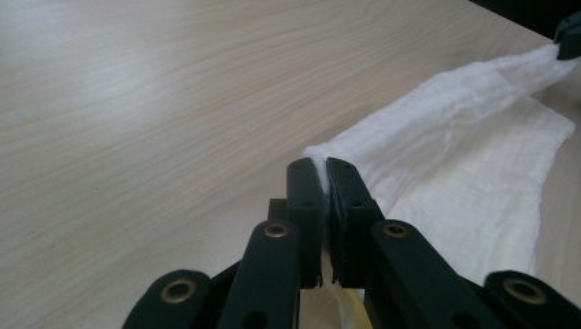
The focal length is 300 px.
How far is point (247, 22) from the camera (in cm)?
27.3
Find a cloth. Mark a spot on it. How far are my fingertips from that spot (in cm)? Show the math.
Where the fingertips would meet: at (317, 181), depth ≈ 11.2 cm
Cloth: at (451, 152), depth ≈ 19.1 cm
Forward = object depth - fingertip depth = 19.1 - 11.2 = 7.9 cm
Right of the fingertips ≈ 9.4 cm
Down from the fingertips ≈ -1.4 cm
Straight-line distance = √(forward² + right² + down²) = √(7.9² + 9.4² + (-1.4)²) = 12.4 cm
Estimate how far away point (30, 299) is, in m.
0.106
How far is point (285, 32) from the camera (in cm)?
27.6
